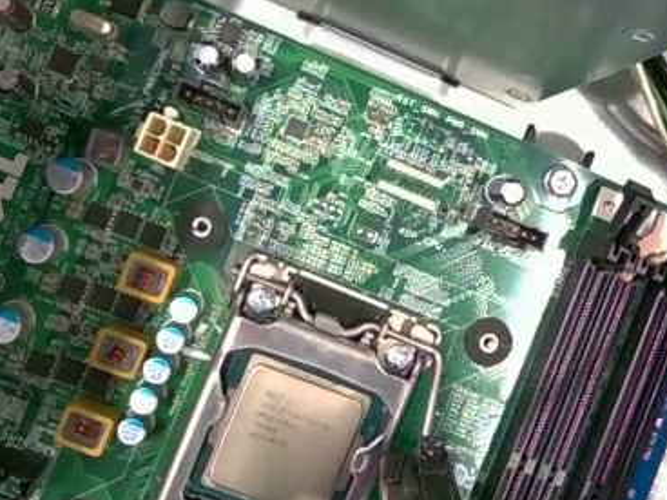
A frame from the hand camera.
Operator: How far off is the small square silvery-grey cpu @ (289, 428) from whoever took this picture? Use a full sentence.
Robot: The estimated depth of the small square silvery-grey cpu @ (289, 428) from the camera is 17.1 cm.
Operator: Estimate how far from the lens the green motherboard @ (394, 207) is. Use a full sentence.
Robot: The range from the camera to the green motherboard @ (394, 207) is 17.5 cm.
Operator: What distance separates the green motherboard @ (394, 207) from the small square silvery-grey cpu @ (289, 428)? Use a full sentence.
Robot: The green motherboard @ (394, 207) and the small square silvery-grey cpu @ (289, 428) sit about 5.8 cm from each other.
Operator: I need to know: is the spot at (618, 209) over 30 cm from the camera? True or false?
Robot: false
